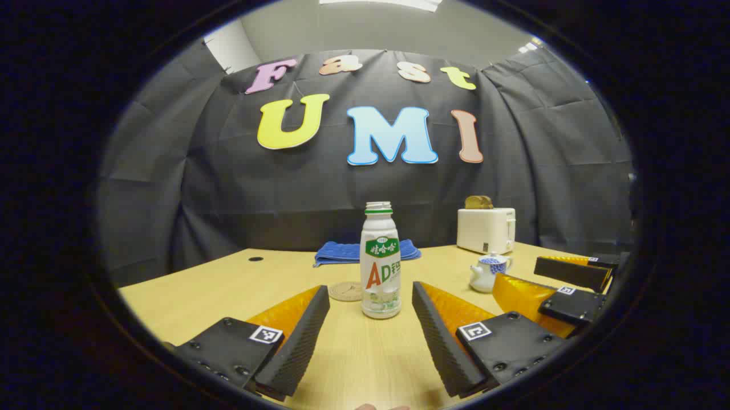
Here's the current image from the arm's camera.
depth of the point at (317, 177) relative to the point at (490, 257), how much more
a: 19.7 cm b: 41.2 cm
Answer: b
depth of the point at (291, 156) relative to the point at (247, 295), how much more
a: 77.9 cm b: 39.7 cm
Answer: b
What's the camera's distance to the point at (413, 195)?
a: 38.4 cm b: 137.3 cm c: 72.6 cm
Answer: c
